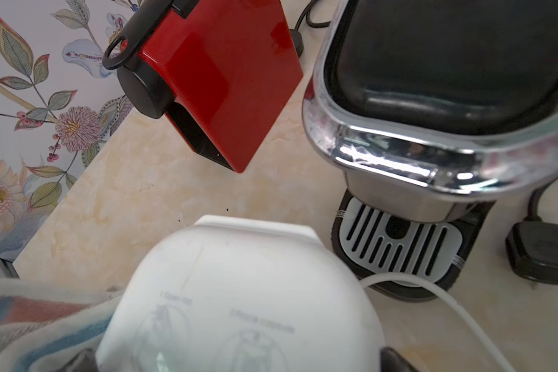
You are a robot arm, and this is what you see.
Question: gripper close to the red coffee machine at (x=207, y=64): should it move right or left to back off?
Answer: right

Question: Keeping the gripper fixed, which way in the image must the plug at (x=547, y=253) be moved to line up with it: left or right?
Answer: left

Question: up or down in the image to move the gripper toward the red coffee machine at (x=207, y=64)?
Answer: up

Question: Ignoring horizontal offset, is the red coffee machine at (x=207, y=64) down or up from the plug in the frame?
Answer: up

